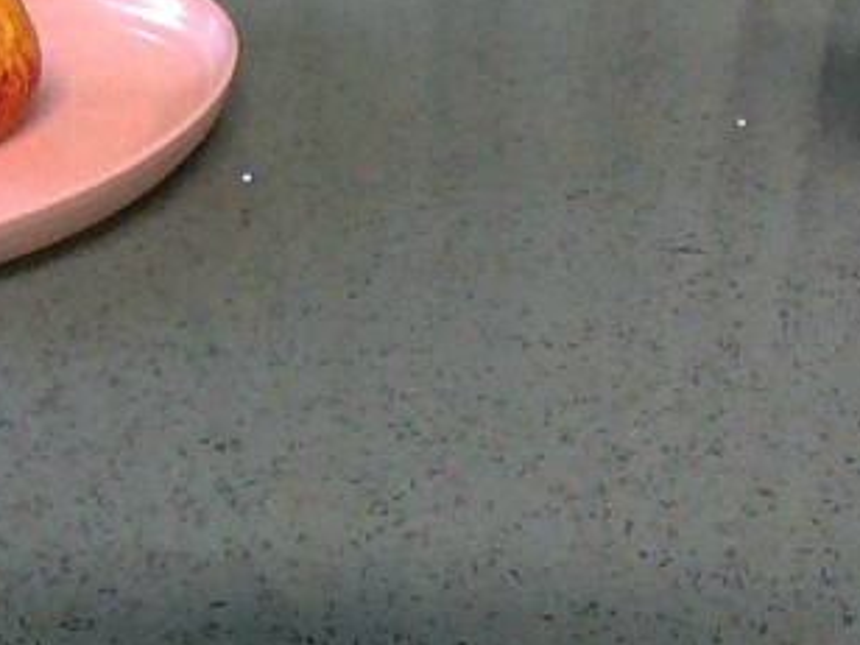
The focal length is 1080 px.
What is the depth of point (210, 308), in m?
0.299
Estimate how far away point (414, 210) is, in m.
0.338
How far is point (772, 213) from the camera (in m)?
0.337
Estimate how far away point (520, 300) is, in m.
0.302
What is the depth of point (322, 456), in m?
0.255
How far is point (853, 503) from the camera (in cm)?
24.3
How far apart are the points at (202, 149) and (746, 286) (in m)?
0.176
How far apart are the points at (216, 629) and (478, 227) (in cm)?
14.8
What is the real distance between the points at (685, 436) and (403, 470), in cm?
6.8
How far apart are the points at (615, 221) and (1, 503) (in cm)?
18.5
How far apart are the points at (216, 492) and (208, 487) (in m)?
0.003
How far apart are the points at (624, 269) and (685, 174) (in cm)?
5.7
